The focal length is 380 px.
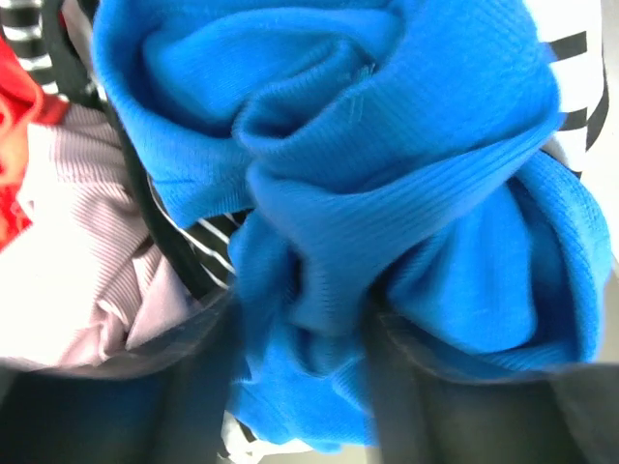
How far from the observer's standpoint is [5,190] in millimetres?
170

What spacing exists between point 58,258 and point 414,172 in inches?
5.62

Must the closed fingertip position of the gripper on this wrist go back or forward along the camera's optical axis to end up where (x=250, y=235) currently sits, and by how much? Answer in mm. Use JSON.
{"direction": "back", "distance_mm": 23}

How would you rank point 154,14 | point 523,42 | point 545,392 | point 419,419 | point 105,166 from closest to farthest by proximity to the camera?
1. point 545,392
2. point 419,419
3. point 523,42
4. point 154,14
5. point 105,166

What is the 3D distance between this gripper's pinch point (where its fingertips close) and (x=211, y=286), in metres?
0.046

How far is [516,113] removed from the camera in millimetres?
89

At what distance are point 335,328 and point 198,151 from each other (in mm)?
70

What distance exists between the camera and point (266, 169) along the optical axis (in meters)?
0.105

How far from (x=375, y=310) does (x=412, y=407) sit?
0.042 meters

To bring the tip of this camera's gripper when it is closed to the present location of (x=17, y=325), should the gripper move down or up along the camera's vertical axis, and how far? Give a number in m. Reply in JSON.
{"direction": "down", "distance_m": 0.022}

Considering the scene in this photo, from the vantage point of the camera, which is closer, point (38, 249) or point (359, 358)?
point (359, 358)

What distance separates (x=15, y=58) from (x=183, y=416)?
5.72 inches

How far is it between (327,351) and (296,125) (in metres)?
0.076

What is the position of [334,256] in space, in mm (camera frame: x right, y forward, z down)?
(7, 105, 6)

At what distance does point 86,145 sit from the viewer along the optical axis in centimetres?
15.2

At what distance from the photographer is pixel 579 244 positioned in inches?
4.08

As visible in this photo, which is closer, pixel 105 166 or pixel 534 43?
pixel 534 43

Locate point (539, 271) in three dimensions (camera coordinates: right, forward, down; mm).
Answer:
(69, 113, 11)

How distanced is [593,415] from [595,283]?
94 mm

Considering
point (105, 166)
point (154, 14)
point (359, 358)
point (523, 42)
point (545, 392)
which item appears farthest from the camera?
point (105, 166)

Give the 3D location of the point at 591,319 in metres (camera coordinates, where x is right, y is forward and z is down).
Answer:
(0.081, 0.107, 0.024)

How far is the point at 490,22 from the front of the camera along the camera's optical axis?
8.2 centimetres

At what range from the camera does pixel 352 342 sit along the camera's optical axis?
12.8 cm

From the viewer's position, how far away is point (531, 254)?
11.3cm

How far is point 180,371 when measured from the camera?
0.218 feet

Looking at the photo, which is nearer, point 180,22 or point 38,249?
point 180,22

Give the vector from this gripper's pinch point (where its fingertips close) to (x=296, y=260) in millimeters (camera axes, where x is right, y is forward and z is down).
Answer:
(0, -26, -12)
